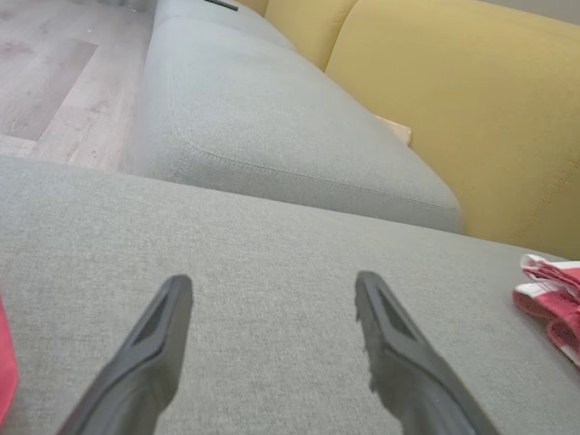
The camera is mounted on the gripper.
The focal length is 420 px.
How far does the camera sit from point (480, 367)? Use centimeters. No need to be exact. 28 centimeters
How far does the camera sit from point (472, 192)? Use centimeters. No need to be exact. 83 centimeters
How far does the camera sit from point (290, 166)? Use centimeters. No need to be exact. 62 centimeters
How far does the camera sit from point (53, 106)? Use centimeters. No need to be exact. 131 centimeters
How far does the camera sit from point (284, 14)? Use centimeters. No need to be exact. 221 centimeters
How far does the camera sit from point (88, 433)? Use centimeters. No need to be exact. 6 centimeters
